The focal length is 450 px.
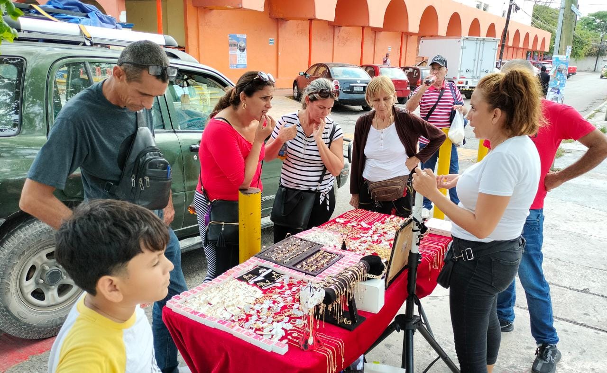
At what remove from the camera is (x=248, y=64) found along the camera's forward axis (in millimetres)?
18344

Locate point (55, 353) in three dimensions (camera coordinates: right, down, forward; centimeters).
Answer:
(-74, 50, 135)

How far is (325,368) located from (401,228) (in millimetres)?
870

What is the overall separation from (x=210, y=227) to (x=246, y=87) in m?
0.87

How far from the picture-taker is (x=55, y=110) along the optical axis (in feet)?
10.6

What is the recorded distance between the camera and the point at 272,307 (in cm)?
201

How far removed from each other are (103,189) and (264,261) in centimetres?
92

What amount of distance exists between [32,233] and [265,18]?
56.8ft

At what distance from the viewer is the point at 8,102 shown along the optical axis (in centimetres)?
307

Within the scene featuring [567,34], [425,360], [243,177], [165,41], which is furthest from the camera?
[567,34]

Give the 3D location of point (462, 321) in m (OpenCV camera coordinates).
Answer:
(0.80, 0.68, 2.27)

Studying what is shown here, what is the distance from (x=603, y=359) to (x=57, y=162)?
12.2ft

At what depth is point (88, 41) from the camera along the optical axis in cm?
369

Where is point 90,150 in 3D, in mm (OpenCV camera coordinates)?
(-1032, -176, 2180)

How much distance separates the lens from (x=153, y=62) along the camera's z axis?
218 centimetres

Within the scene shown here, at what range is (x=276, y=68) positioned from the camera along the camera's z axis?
65.5ft

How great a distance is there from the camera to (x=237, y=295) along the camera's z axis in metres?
2.08

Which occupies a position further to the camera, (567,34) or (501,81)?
(567,34)

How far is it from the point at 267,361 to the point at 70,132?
135 centimetres

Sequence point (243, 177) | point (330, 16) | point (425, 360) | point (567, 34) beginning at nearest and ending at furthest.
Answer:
1. point (243, 177)
2. point (425, 360)
3. point (567, 34)
4. point (330, 16)

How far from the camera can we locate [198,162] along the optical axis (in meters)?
3.96

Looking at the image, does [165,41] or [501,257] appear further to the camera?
[165,41]

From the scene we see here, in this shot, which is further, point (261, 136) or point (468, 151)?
point (468, 151)
